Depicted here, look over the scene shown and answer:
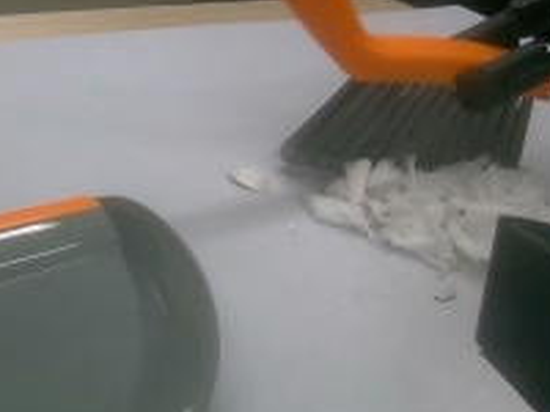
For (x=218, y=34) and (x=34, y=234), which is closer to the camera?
(x=34, y=234)

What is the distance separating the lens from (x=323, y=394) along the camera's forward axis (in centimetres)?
21.7

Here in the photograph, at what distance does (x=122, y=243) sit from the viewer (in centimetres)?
24.2

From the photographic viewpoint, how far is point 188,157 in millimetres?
323

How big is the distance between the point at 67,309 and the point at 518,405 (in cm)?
17.1

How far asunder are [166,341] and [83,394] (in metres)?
0.035

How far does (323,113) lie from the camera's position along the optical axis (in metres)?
0.355

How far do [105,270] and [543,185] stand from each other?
0.900 ft

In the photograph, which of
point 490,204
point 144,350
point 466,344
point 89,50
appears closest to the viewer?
point 144,350

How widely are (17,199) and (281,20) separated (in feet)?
1.339

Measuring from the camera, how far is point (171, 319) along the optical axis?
210 millimetres

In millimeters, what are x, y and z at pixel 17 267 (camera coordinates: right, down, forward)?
(-100, 24, 219)

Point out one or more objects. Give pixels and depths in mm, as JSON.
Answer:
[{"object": "scraps", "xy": [438, 207], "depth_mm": 329}, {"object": "pan", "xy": [31, 330], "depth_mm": 199}, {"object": "brush", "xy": [402, 122], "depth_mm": 355}]

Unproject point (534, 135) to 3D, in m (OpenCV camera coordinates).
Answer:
(0.176, -0.049, 0.456)

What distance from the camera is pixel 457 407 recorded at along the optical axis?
0.230 metres

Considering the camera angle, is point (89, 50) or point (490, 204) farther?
point (89, 50)

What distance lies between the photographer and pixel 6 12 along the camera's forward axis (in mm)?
1433

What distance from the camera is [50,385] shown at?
185mm
